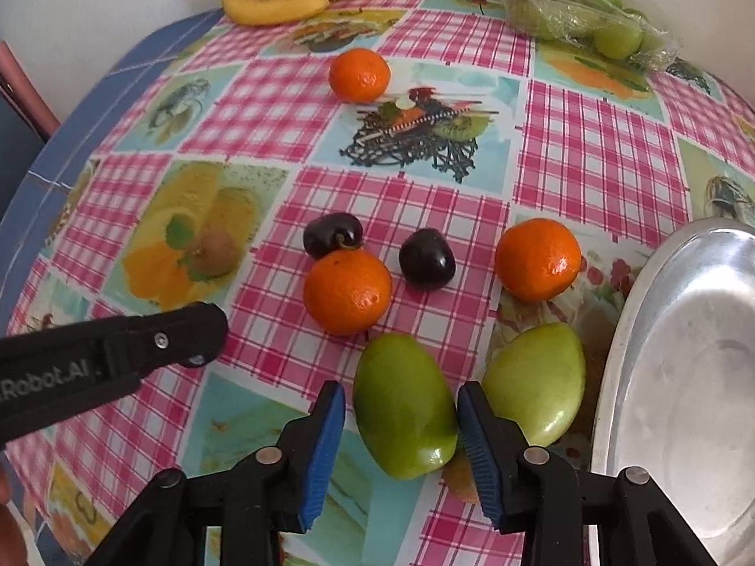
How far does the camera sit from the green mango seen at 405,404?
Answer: 4.3 in
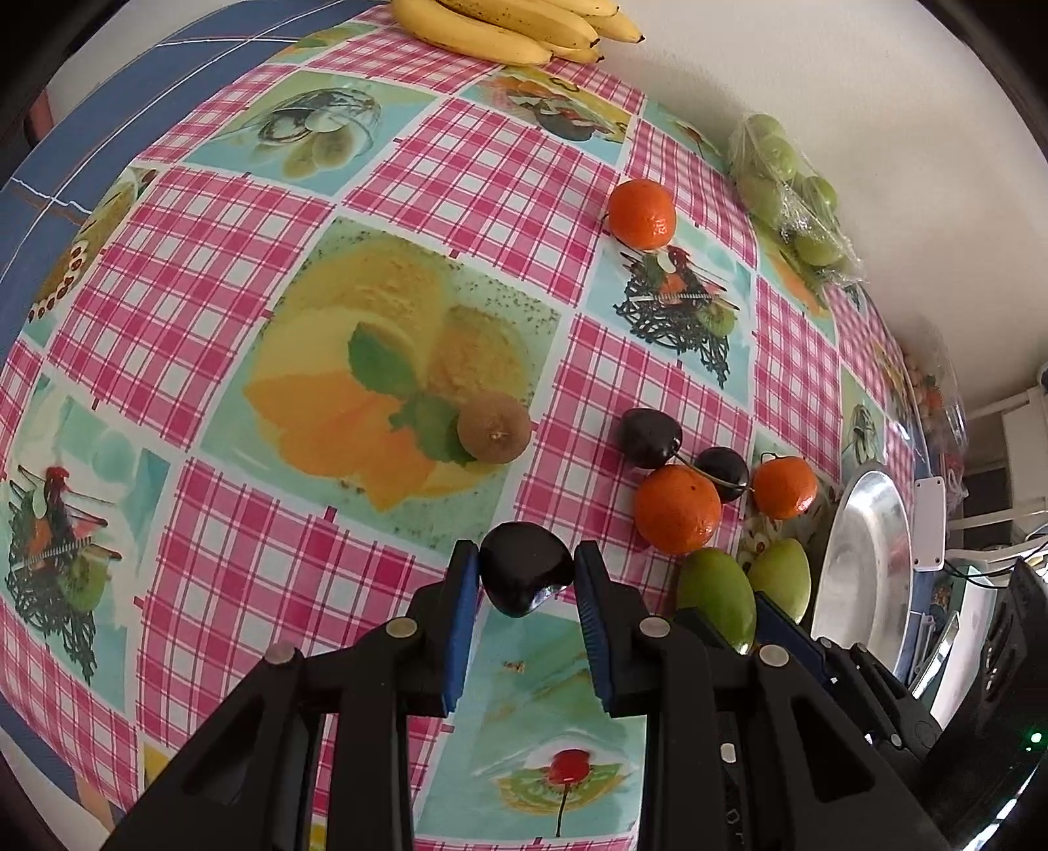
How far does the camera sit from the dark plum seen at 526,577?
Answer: 4.4 in
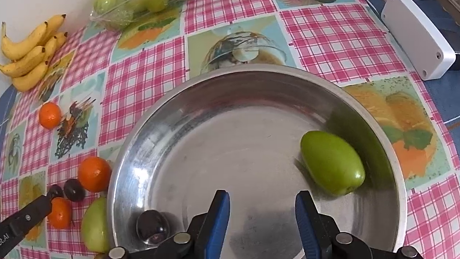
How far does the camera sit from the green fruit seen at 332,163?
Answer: 6.0 in
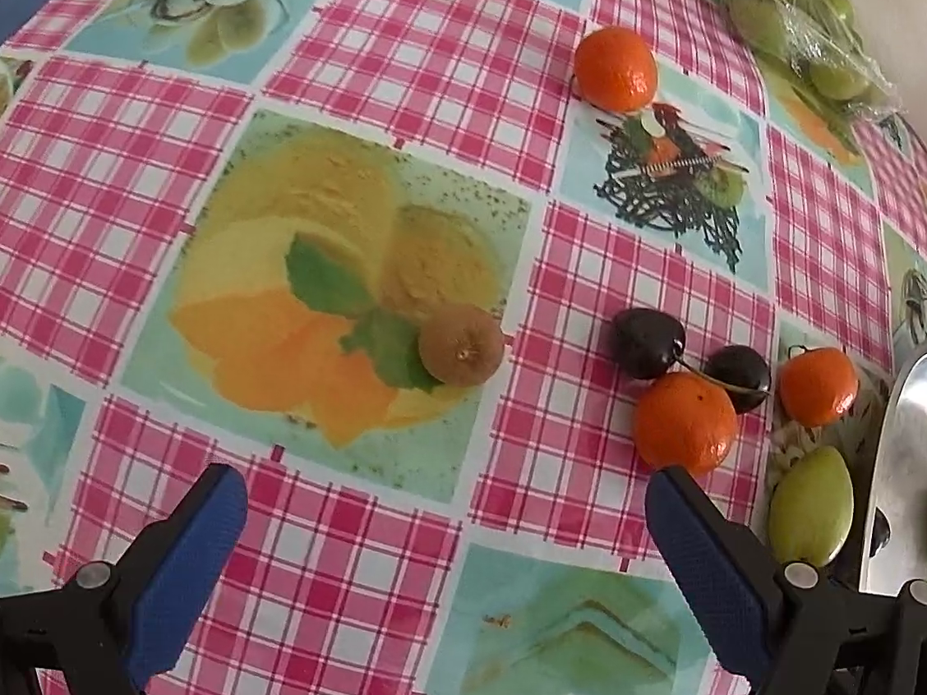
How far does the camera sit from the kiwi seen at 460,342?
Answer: 5.6 in
